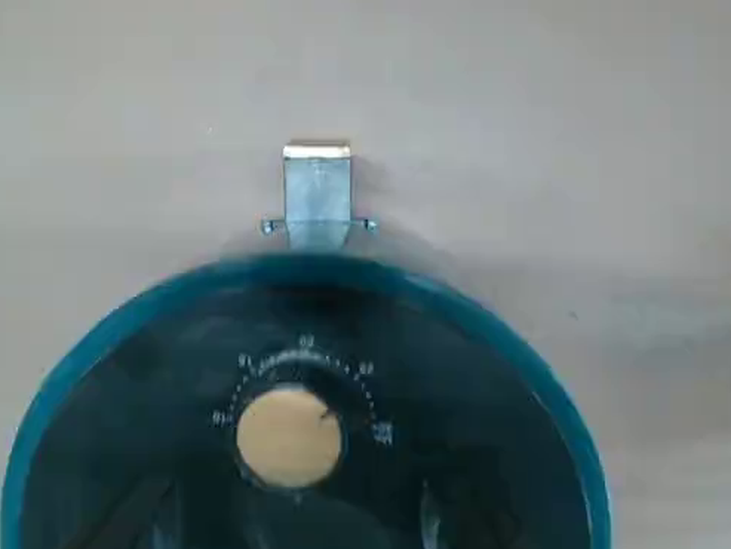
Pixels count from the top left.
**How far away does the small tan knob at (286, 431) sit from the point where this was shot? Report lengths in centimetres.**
Approximately 16.3 cm.

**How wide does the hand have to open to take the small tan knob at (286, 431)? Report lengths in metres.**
The small tan knob at (286, 431): about 0.030 m.

